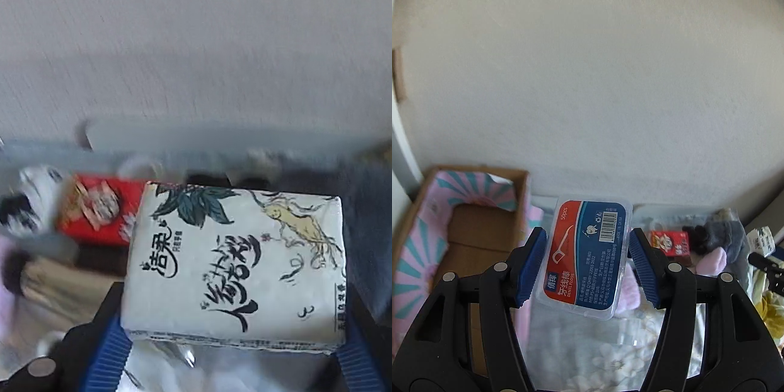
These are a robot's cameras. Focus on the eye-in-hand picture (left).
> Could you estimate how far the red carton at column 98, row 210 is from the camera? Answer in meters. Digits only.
0.271
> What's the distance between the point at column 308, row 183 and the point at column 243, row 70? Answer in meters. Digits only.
0.091
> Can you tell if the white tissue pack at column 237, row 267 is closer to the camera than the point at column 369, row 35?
Yes.
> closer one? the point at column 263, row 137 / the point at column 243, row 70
point at column 243, row 70
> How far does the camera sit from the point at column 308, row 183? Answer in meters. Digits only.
0.252
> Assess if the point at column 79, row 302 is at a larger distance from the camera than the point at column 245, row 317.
Yes.
